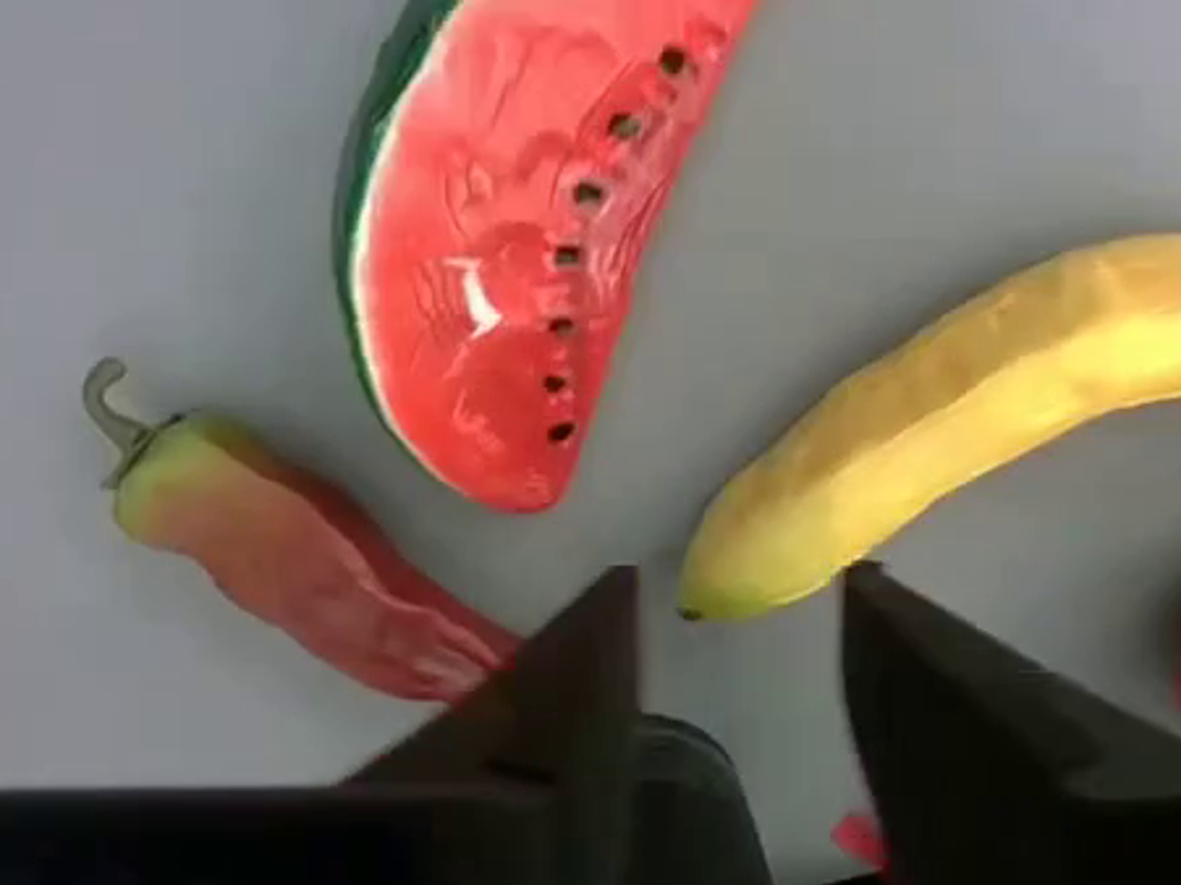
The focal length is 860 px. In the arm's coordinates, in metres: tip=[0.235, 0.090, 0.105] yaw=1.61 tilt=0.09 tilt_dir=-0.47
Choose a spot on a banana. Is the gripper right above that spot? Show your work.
Banana: pixel (1077, 354)
Where the gripper would land: (743, 352)
Offset right in the picture: about 0.068 m
Offset up in the picture: about 0.009 m
Picture right, in the arm's axes = (cos(yaw), sin(yaw)) = (cos(1.61), sin(1.61)) = (-0.039, 0.999)
Picture up, in the arm's axes = (-sin(yaw), cos(yaw)) = (-0.999, -0.039)
Move = offset right * picture right + offset up * picture up = 0.068 * (-0.039, 0.999) + 0.009 * (-0.999, -0.039) = (-0.012, 0.068) m
Goal = tip + move = (0.235, 0.090) + (-0.012, 0.068) = (0.223, 0.158) m
Distance to move = sqrt((-0.012)^2 + 0.068^2) = 0.069 m
Lined up (within 0.02 m)? 0.069 >= 0.02, so no
